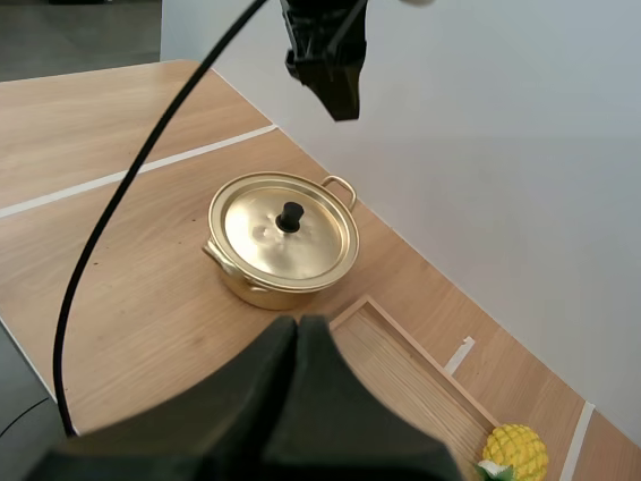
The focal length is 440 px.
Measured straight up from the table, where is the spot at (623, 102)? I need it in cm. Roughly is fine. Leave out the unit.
32
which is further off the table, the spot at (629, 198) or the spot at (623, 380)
spot at (629, 198)
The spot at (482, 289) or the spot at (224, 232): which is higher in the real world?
spot at (224, 232)
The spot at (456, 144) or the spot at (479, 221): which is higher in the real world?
spot at (456, 144)
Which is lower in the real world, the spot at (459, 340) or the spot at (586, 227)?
spot at (459, 340)
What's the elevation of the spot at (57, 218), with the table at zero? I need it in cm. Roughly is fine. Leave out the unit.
0
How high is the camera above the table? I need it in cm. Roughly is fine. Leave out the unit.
42
